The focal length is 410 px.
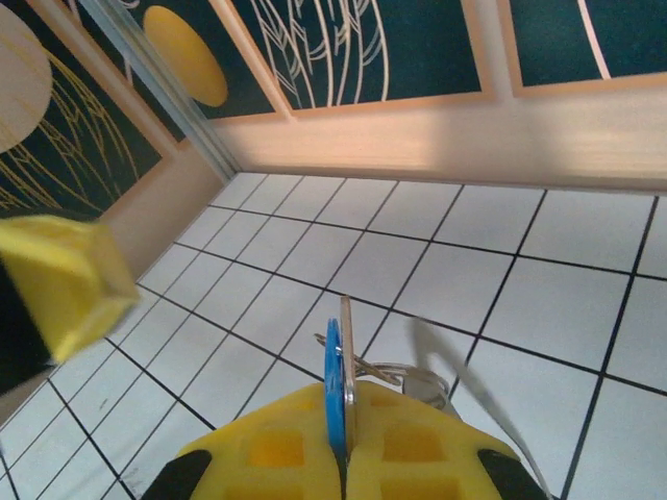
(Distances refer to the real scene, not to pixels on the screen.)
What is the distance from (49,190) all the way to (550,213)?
29.27 inches

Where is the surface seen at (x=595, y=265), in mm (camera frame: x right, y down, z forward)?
(241, 10, 375)

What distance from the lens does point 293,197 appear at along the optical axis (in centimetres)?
69.5

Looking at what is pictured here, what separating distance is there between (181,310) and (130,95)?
0.417 m

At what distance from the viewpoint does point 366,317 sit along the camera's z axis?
1.493 ft

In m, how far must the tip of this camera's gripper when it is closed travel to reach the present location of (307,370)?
0.362

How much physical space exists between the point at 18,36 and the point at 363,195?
573mm

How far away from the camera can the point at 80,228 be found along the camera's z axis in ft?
0.474

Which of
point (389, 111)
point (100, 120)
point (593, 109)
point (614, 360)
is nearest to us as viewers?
point (614, 360)

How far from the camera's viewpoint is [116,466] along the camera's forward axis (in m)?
0.474

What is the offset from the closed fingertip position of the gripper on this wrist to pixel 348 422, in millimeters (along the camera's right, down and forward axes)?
(0, -7, -26)

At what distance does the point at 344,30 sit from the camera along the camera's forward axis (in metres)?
0.480

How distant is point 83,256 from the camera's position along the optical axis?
0.123m

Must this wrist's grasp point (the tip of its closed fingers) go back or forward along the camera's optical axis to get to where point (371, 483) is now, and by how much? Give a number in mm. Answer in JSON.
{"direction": "back", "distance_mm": 38}

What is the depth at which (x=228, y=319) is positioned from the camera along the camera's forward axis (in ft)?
1.835

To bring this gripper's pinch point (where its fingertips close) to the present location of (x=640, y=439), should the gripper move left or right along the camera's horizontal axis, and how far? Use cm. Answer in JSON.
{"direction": "right", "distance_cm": 20.8}

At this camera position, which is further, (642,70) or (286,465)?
(642,70)

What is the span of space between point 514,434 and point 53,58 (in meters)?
0.813

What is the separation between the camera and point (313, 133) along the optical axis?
0.661m

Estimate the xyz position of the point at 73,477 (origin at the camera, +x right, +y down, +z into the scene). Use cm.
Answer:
(-31.3, 26.9, 49.2)

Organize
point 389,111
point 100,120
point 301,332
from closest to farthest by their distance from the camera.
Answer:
point 301,332 → point 389,111 → point 100,120

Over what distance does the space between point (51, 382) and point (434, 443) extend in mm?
768

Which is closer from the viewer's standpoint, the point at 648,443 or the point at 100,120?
the point at 648,443

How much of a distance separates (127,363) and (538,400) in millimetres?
537

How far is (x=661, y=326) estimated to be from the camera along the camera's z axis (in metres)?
0.318

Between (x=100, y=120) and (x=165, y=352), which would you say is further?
(x=100, y=120)

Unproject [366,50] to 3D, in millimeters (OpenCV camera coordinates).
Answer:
(39, -241, 485)
